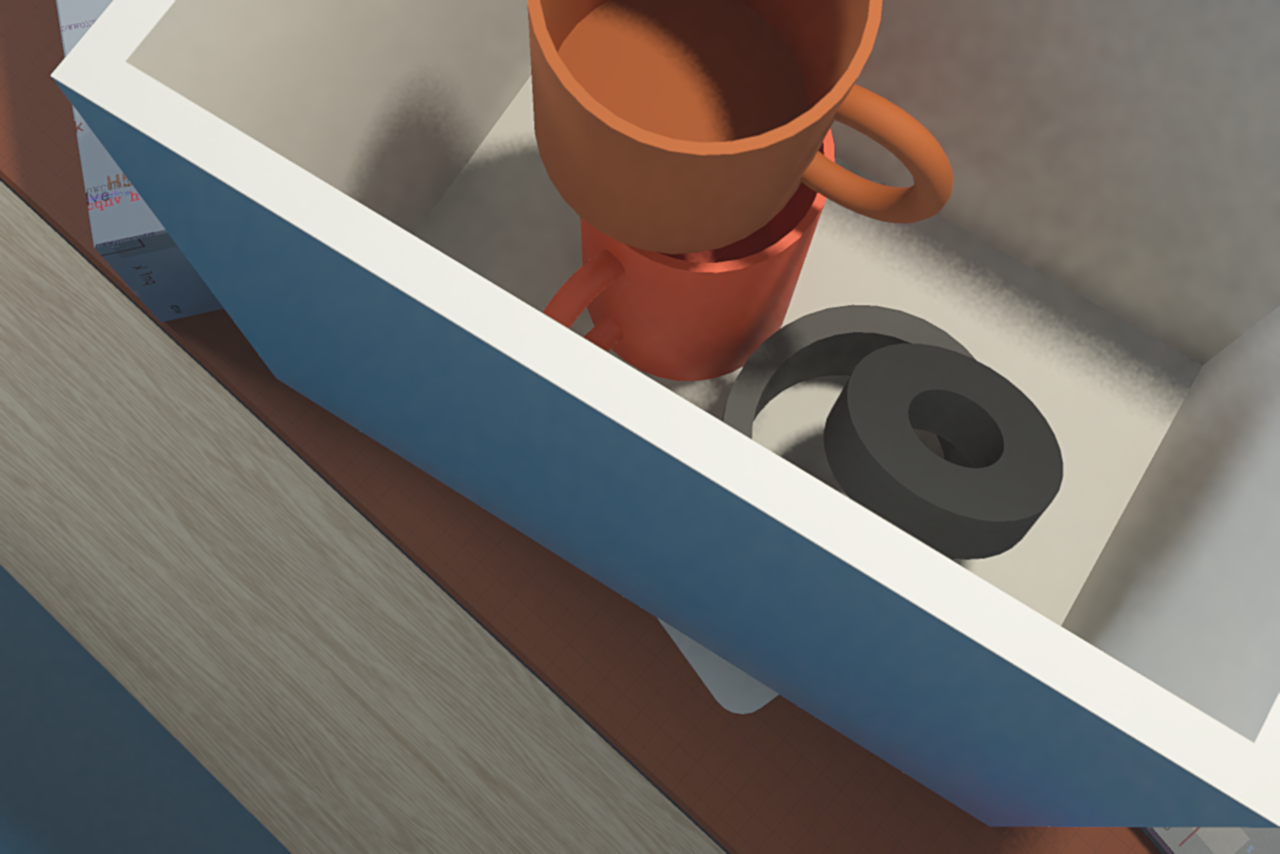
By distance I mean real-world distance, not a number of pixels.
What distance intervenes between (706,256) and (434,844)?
2.878 feet

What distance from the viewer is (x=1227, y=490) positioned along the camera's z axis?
40.1cm

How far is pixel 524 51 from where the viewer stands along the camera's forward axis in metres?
0.536

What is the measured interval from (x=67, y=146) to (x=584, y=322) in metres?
0.213

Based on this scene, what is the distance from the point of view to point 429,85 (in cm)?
47.2

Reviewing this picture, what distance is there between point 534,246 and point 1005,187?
6.83 inches

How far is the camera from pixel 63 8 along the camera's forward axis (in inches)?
19.01

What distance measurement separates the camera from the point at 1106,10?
39.4cm

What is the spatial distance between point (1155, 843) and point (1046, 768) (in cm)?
16.4

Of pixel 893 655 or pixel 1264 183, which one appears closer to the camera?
pixel 893 655

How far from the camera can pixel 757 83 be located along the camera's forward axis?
0.427 metres

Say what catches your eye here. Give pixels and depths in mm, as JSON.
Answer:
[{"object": "mug", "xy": [714, 98], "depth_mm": 426}]

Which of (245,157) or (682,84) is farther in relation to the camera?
(682,84)

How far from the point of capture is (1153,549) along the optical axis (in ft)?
1.447

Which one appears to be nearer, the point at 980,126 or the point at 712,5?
the point at 712,5

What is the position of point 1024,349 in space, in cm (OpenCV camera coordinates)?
(14.4, -2.9, 53.0)

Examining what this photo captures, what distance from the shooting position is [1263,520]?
1.162 feet

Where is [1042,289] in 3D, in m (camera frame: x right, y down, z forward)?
(0.152, -0.052, 0.537)
